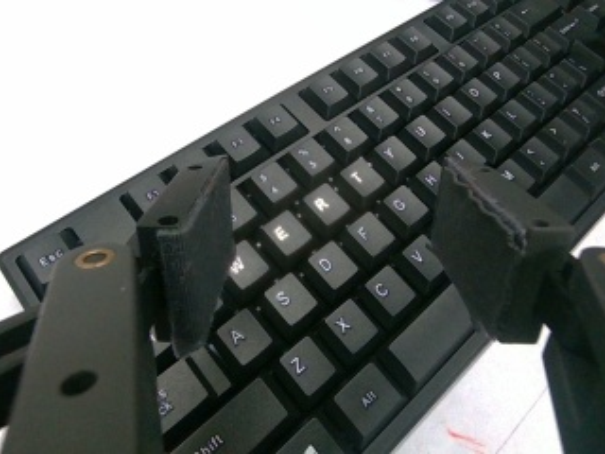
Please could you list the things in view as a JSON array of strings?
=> ["black computer keyboard", "two black gripper fingers", "white surface", "small red mark"]
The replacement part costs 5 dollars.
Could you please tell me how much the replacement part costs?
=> The replacement part costs 5 dollars.
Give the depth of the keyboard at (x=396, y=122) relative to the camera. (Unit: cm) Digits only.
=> 17
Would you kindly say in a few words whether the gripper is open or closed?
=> It is open
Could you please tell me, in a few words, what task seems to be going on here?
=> Possibly pressing keys or typing
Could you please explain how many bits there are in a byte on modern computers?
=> There are eight bits in a byte on modern computers.
